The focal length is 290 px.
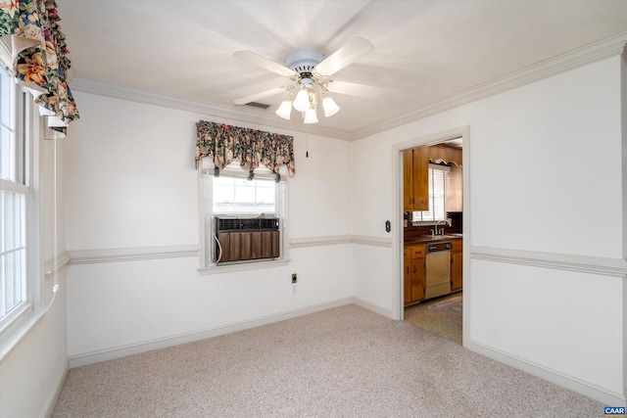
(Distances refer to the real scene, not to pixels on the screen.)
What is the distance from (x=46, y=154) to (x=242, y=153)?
65.0 inches

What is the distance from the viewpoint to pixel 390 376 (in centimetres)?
235

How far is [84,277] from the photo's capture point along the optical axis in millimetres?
2537

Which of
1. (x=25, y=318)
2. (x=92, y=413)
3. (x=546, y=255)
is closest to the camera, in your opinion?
(x=25, y=318)

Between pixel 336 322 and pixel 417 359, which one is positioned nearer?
pixel 417 359

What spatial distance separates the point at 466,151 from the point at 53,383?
3.87m

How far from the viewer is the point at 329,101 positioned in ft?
6.79

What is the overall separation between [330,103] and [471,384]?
2403 millimetres

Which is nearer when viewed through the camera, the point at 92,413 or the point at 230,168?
the point at 92,413

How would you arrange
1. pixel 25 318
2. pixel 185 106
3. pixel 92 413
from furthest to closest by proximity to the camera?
1. pixel 185 106
2. pixel 92 413
3. pixel 25 318

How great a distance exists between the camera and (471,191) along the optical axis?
2809 mm

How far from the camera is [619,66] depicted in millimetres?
1967

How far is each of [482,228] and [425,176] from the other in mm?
1984

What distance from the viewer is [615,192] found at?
1.98 metres

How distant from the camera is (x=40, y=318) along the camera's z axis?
1.69m

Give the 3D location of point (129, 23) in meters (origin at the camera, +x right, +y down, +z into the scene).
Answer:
(-1.15, -1.16, 1.80)

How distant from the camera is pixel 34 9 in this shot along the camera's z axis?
1.08 metres

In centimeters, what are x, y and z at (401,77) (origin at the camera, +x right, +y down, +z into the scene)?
(77, -115, 253)

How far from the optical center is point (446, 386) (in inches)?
87.1

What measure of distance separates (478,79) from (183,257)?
10.8ft

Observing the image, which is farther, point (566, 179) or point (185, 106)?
point (185, 106)

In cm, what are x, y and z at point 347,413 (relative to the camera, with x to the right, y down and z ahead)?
(23, 137, 192)

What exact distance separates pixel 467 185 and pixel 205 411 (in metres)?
2.90
